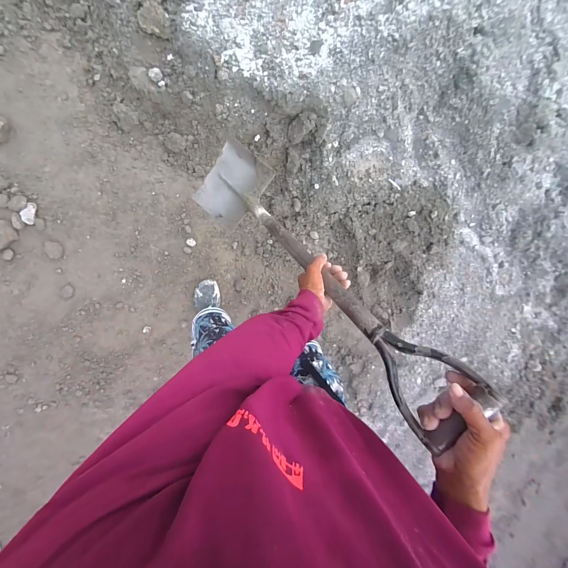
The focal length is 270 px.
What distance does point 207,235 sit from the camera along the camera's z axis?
126.7cm

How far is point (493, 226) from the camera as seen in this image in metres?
1.406

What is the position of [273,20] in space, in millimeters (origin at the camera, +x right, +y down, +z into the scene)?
(-36, -938, 975)

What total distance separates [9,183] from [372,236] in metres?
1.559

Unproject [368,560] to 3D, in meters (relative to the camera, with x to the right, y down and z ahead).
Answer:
(0.058, 0.189, 0.187)

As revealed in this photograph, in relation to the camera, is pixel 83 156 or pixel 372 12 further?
pixel 83 156

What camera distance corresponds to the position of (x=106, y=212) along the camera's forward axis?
1178 millimetres

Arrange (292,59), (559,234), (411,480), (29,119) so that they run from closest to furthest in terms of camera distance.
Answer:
(411,480) → (292,59) → (29,119) → (559,234)

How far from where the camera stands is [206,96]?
1.018m

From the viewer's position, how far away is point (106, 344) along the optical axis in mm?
1235

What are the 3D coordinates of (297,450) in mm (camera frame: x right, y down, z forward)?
(14, 172, 284)

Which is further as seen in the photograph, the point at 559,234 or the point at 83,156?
the point at 559,234

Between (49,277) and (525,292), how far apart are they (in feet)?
7.862

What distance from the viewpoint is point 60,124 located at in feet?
3.652

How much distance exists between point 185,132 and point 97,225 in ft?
1.798

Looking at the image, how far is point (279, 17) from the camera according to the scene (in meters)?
0.978

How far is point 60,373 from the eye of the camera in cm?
122.5

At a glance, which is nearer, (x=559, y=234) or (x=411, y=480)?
(x=411, y=480)

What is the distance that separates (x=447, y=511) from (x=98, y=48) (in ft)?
5.484

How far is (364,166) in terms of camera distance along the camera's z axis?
4.188 feet

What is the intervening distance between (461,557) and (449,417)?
139 millimetres

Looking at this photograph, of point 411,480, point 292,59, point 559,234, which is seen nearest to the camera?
point 411,480

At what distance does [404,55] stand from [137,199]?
1.255 m
